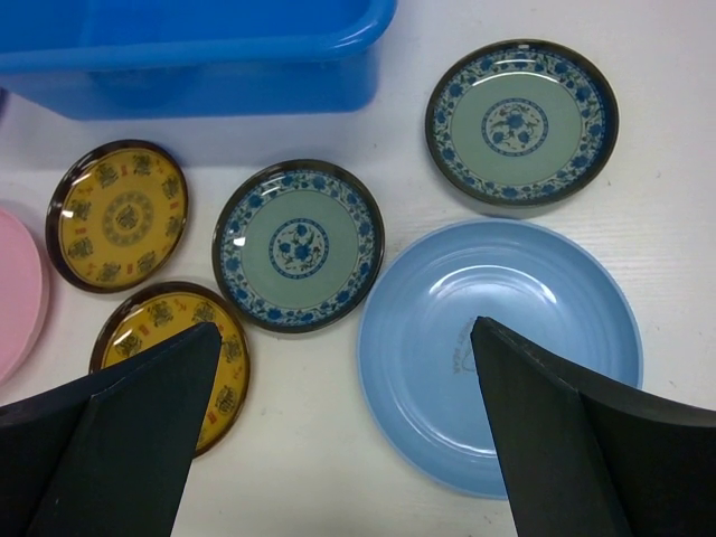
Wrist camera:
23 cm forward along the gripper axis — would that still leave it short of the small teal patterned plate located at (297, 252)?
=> Nope.
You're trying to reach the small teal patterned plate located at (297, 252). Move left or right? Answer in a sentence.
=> To center on the small teal patterned plate located at (297, 252), the arm must translate left.
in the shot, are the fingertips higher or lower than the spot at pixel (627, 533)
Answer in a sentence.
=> The fingertips are higher in the shot.
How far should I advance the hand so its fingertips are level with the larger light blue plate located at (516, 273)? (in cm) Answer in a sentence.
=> Measured along the approach axis, the fingertips are short of the larger light blue plate located at (516, 273) by 14.8 cm.
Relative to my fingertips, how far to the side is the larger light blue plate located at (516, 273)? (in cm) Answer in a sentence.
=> The lateral shift required before the jaws line up with the larger light blue plate located at (516, 273) is 13.3 cm to the right.
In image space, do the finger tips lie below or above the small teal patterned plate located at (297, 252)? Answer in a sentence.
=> The finger tips appear below the small teal patterned plate located at (297, 252) in the photo.
